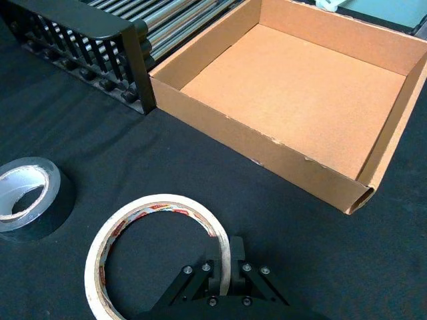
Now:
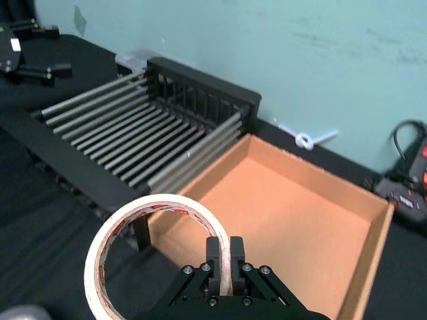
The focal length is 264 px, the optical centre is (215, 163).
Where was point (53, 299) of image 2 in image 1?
[60, 159]
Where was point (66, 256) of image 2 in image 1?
[67, 123]
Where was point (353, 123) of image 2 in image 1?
out of view
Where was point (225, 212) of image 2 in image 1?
[237, 75]
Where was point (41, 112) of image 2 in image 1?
out of view
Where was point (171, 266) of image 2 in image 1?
[181, 125]
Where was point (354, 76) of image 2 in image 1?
out of view
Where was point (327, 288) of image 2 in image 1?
[354, 137]
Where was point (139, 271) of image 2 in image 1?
[147, 132]
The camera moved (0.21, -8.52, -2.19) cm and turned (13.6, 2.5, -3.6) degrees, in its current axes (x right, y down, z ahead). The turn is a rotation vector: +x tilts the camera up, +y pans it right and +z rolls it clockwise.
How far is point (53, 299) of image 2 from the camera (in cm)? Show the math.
In image 1: (60, 159)
Lens distortion: small
With the camera's turn undone = (60, 159) rotated by (-13.6, -2.5, 3.6) degrees = (39, 213)
Disparity in y = 213 - 299 = -86 px
Pixels from centre = 213 - 163 = 50 px
Depth = (focal length × move down - pixels from centre × move ahead) / disparity = (264 × (-8.52) - 50 × (-2.19)) / (-86) = (-2249.28 - (-109.5)) / (-86) = -2139.78 / (-86) = 24.9 cm
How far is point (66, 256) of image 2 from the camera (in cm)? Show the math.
In image 1: (67, 123)
Lens distortion: small
With the camera's turn undone = (67, 123) rotated by (-13.6, -2.5, 3.6) degrees = (54, 176)
Disparity in y = 176 - 256 = -80 px
Pixels from centre = 176 - 163 = 13 px
Depth = (focal length × move down - pixels from centre × move ahead) / disparity = (264 × (-8.52) - 13 × (-2.19)) / (-80) = (-2249.28 - (-28.47)) / (-80) = -2220.81 / (-80) = 27.8 cm
